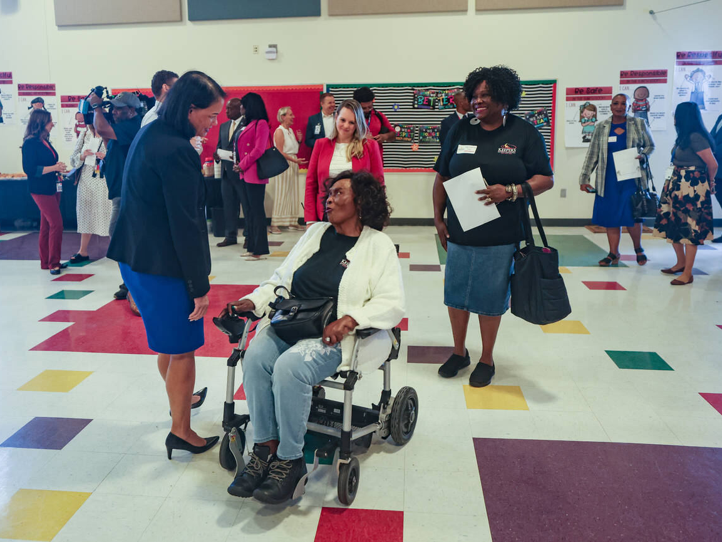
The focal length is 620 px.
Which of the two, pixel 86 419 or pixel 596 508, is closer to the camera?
pixel 596 508

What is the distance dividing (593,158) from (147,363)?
4285 mm

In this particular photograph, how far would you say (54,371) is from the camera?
11.1 ft

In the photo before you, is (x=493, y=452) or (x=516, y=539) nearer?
(x=516, y=539)

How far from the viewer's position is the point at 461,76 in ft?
26.2

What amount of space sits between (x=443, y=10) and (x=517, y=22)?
0.93m

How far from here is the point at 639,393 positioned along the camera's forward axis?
3.09 metres

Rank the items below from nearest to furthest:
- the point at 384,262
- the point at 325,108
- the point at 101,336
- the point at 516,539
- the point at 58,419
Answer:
the point at 516,539, the point at 384,262, the point at 58,419, the point at 101,336, the point at 325,108

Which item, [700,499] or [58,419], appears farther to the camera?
[58,419]

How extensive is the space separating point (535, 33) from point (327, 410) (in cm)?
674

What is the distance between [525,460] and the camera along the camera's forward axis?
2474mm

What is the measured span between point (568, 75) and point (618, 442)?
632 cm

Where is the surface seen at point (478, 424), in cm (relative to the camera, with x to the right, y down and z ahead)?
(53, 69, 279)

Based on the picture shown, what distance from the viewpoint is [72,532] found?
2.04 metres

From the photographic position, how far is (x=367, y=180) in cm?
248

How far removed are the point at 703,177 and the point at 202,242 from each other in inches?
178

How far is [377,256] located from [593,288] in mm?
3252

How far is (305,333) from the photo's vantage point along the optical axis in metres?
2.27

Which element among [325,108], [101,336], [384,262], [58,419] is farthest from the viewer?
[325,108]

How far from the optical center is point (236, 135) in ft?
21.4

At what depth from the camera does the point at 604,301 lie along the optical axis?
4710 mm

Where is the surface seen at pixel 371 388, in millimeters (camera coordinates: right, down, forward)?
(54, 594, 3139)

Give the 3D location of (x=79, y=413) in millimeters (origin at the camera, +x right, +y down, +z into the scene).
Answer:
(-1314, 665, 2901)
